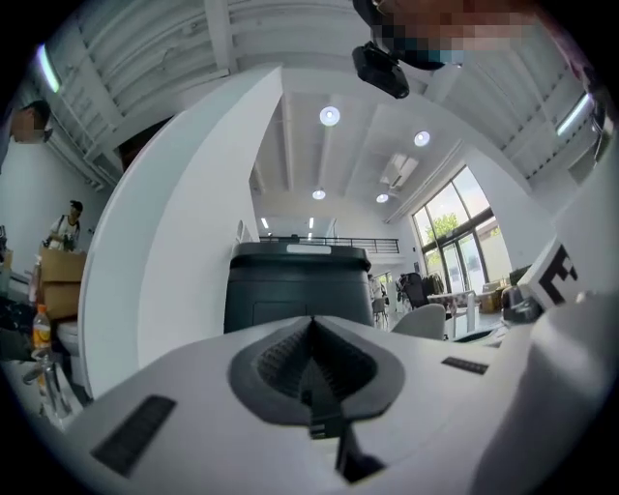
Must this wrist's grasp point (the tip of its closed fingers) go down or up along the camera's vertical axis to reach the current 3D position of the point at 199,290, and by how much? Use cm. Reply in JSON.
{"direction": "down", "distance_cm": 2.9}

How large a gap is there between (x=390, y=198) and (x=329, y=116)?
181.60 inches

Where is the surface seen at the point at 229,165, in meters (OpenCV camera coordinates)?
(-0.220, -0.222, 0.343)

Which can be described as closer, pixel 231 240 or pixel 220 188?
pixel 220 188

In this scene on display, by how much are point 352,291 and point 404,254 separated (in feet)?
23.134

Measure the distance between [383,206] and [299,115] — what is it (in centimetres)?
552.5

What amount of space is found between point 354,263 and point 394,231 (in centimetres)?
732.8

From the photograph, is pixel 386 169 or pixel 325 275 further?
pixel 386 169

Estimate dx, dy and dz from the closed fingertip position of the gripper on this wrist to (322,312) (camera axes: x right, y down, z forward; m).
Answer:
(0.029, 0.141, 0.294)

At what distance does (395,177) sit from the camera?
5.047 m

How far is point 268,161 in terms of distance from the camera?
15.694ft

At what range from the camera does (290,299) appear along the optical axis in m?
0.406

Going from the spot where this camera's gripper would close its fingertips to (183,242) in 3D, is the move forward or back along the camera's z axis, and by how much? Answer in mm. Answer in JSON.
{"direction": "forward", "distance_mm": 81}

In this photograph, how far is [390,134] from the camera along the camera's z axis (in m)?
3.652

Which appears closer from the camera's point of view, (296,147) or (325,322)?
(325,322)

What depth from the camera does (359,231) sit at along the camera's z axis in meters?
6.501

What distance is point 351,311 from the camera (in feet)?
1.400

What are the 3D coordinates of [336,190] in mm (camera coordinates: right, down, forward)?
(1165, -2454, 6173)

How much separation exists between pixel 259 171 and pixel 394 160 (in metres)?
5.012

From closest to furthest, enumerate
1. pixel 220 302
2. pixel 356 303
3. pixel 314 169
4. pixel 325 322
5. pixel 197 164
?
pixel 325 322 → pixel 197 164 → pixel 220 302 → pixel 356 303 → pixel 314 169

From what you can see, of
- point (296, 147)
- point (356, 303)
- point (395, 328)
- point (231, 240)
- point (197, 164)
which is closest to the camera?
point (197, 164)

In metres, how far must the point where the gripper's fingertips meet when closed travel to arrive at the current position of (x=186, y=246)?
0.234

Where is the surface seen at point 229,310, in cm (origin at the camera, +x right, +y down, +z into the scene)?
(-24.0, 19.4, 38.6)

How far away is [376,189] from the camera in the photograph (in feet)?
19.410

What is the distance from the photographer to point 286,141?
13.598 ft

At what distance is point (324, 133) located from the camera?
3982 millimetres

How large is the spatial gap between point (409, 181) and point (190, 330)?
22.694ft
